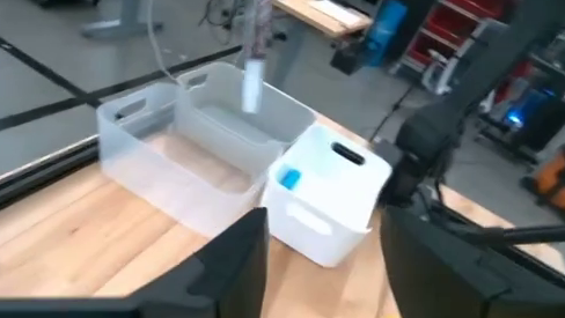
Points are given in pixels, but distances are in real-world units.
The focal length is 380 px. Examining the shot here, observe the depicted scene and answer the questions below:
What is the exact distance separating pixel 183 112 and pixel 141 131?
6.3cm

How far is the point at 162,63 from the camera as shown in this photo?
2523 mm

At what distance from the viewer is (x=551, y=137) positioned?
11.042 ft

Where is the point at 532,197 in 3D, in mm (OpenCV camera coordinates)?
(2059, 315, 3008)

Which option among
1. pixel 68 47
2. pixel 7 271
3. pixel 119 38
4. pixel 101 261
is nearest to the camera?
pixel 7 271

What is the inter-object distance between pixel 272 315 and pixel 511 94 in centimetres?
387.7

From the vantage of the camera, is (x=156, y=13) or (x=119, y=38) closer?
(x=119, y=38)

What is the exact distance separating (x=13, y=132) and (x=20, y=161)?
0.620 ft

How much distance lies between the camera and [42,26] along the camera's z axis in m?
2.330

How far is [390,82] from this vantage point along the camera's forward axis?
12.801ft

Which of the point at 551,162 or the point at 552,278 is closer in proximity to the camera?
the point at 552,278

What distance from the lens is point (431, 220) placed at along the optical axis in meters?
0.604

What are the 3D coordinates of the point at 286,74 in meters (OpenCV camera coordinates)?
(0.026, -0.523, 2.328)

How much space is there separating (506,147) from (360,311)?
3.740 metres

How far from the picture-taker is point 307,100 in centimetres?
283.2

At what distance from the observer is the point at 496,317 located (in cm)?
5.5

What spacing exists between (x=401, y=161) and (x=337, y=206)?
0.441ft

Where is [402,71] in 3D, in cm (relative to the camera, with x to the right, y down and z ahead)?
(125.5, -92.1, 388.9)

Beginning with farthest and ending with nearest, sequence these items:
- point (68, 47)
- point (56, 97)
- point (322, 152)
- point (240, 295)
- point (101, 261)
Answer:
point (68, 47) > point (56, 97) > point (322, 152) > point (101, 261) > point (240, 295)

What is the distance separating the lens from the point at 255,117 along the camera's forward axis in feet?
2.136

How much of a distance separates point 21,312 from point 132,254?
1.253 ft

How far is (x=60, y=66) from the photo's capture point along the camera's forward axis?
2073mm

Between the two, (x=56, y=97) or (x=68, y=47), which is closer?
(x=56, y=97)
